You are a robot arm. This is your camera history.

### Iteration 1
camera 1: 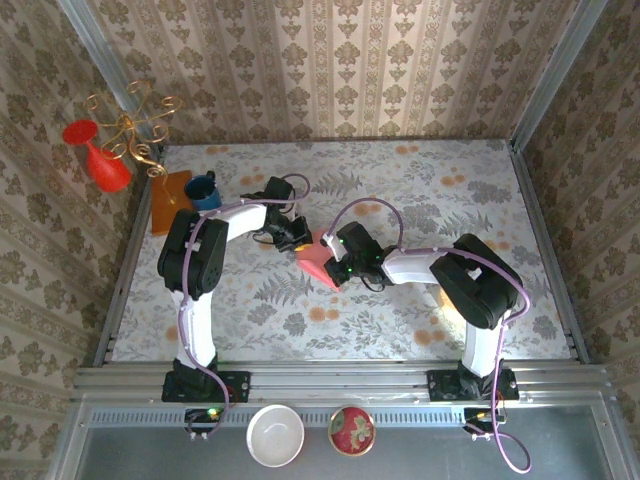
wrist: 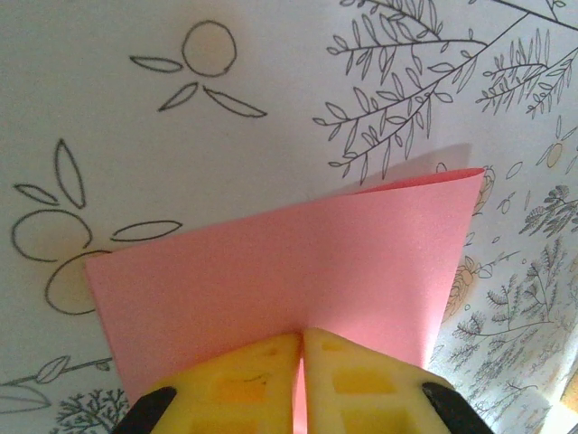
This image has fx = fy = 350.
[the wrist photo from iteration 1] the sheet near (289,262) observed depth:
7.8 cm

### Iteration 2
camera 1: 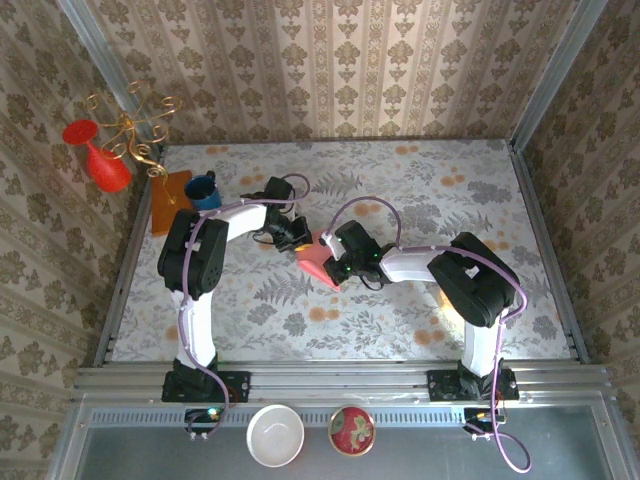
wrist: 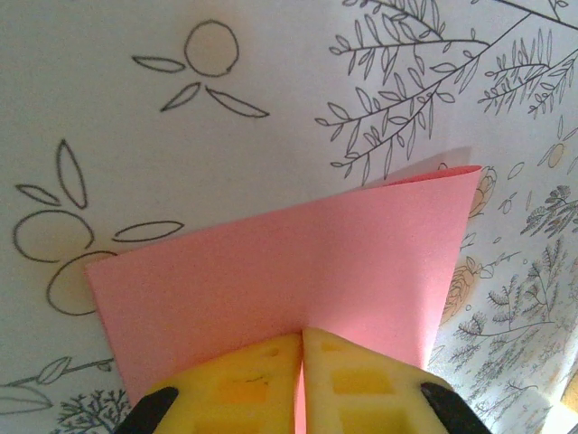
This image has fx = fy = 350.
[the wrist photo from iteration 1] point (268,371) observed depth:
7.0 cm
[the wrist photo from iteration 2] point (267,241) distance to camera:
7.3 cm
